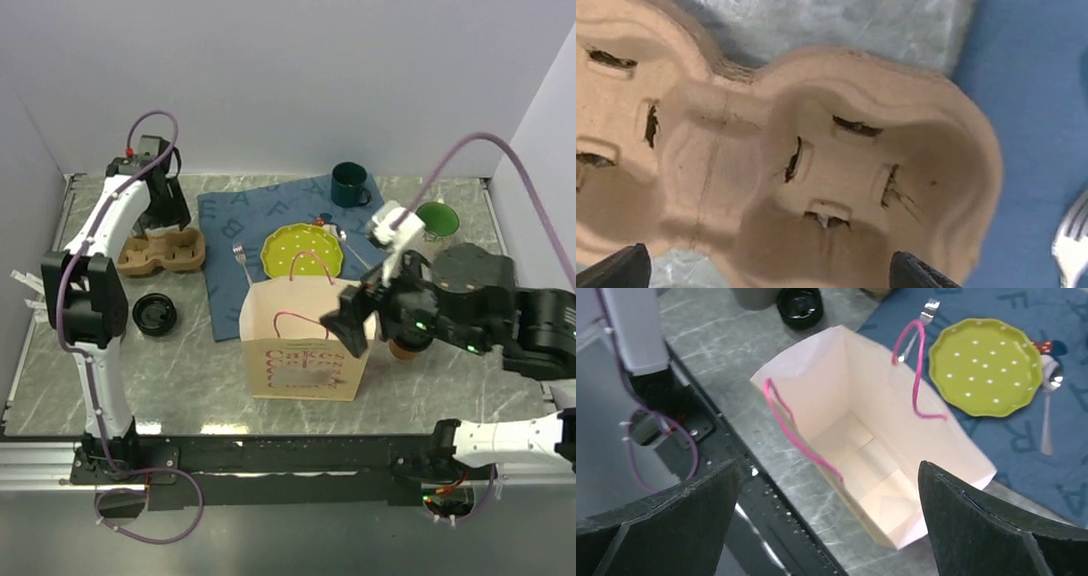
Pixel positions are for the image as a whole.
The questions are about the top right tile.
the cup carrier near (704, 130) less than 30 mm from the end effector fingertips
No.
